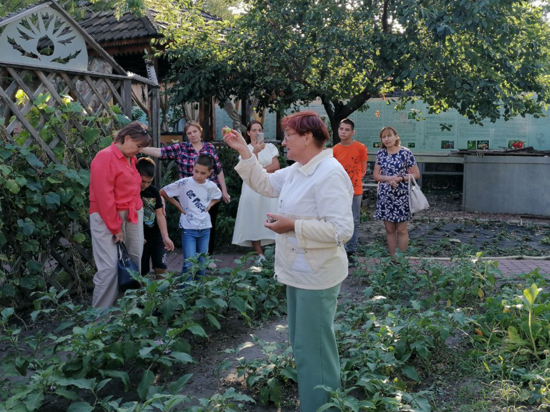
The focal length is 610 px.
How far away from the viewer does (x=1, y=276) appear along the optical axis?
4.88 meters

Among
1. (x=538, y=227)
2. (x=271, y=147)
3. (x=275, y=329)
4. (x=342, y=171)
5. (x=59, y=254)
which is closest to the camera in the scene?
(x=342, y=171)

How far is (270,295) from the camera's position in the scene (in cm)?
517

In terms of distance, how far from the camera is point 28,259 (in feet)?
17.2

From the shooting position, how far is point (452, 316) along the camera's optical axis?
4.17 meters

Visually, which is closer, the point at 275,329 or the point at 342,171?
the point at 342,171

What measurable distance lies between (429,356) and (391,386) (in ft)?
2.63

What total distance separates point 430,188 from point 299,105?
22.6ft

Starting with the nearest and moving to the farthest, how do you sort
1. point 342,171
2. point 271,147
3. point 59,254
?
point 342,171, point 59,254, point 271,147

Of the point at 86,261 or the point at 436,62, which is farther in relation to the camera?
the point at 436,62

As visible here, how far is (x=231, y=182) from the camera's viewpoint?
882cm

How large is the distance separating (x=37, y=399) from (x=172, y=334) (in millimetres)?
793

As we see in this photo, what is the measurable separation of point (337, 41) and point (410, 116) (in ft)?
13.0

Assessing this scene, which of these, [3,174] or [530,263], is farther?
[530,263]

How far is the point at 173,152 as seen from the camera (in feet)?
21.7

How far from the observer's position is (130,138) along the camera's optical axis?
15.8ft

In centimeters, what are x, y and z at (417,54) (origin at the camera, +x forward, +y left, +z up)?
(788, -186, 198)

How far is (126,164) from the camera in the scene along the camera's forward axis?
16.2 ft

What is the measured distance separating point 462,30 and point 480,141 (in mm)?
8115

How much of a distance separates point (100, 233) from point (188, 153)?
1.97 meters

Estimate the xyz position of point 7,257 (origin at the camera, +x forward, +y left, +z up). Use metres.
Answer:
(5.11, 2.26, -0.44)

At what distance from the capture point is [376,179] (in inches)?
275

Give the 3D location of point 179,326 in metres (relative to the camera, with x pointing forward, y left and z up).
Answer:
(4.10, 0.65, -0.81)
